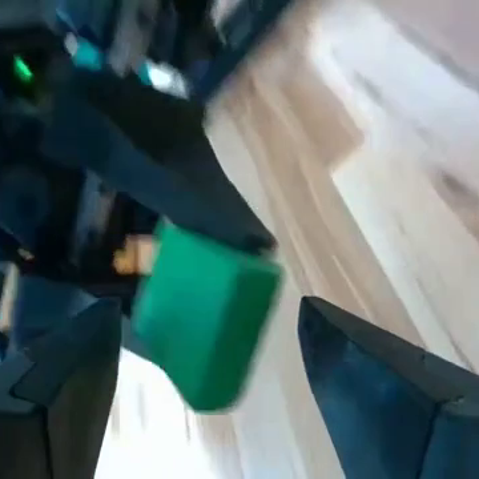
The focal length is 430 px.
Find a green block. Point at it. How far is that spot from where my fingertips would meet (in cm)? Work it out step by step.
Where the fingertips would meet: pixel (216, 319), depth ≈ 11.0 cm
Green block: pixel (209, 286), depth ≈ 9.6 cm
Forward = object depth - fingertip depth = 9.6 - 11.0 = -1.4 cm
Right of the fingertips ≈ -0.3 cm
Down from the fingertips ≈ -1.0 cm
Straight-line distance = √(forward² + right² + down²) = √((-1.4)² + (-0.3)² + (-1.0)²) = 1.7 cm
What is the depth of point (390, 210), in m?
0.240
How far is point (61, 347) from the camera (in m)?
0.076
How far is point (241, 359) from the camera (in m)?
0.100
